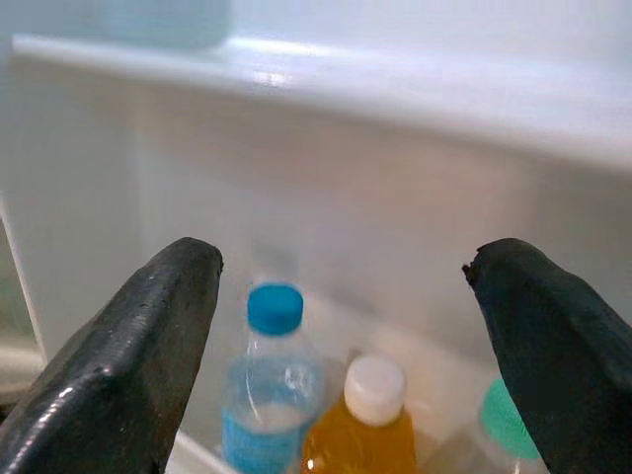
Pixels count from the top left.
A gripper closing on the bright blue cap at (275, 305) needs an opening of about 26 mm.
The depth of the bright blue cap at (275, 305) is 189 mm.
